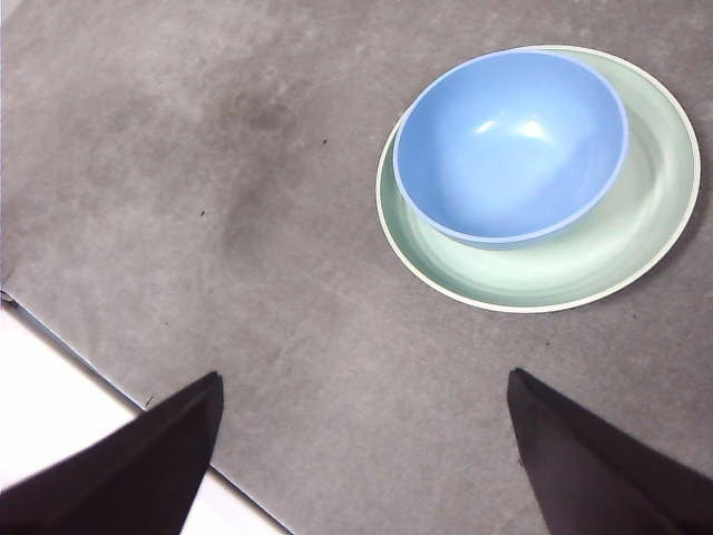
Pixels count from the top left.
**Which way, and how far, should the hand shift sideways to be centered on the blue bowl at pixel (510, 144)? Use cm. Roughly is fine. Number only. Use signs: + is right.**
11

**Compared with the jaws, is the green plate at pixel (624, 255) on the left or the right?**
right

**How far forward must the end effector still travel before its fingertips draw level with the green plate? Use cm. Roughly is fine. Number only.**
18

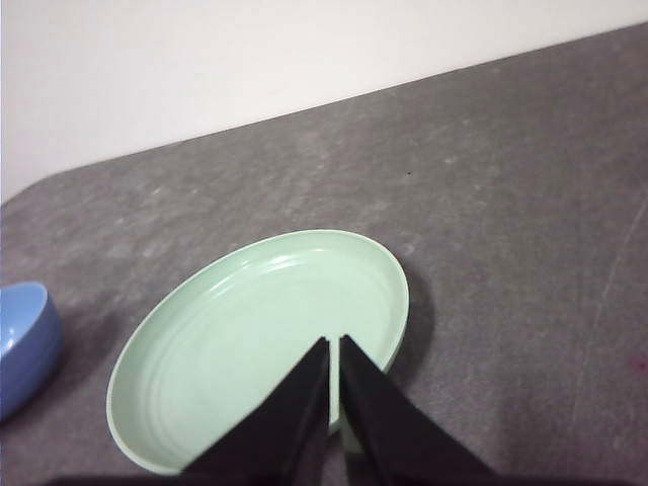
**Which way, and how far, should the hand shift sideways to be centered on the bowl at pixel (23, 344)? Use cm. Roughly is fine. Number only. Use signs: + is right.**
-21

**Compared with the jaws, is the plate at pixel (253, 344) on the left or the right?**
left

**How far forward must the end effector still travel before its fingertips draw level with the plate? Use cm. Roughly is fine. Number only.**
16

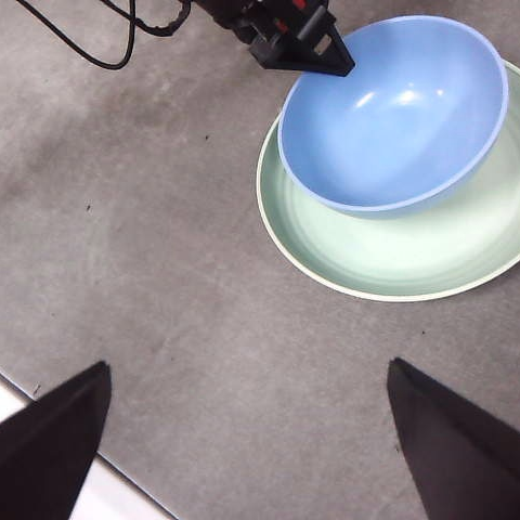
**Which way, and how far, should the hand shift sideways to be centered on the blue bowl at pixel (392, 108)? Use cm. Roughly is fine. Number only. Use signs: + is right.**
10

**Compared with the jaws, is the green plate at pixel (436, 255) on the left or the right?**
right

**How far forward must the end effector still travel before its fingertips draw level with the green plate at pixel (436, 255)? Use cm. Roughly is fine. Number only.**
20

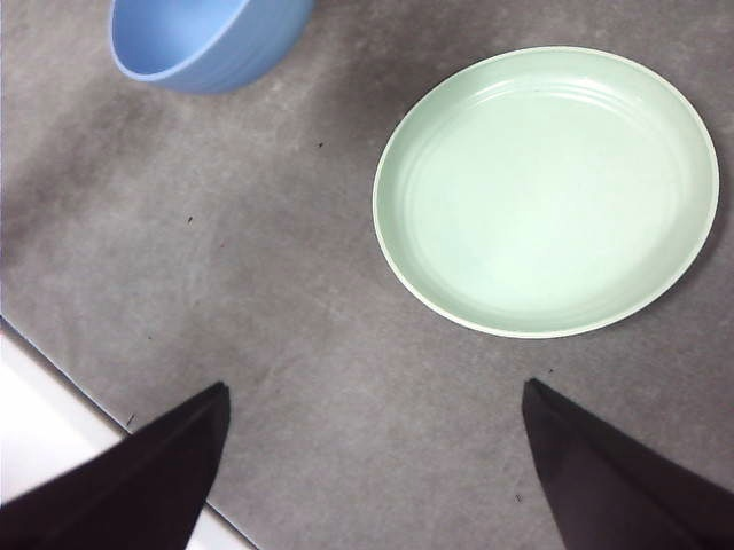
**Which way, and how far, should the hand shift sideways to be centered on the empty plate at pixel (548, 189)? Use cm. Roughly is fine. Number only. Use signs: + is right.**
11

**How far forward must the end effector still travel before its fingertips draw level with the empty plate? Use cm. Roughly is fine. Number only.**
23

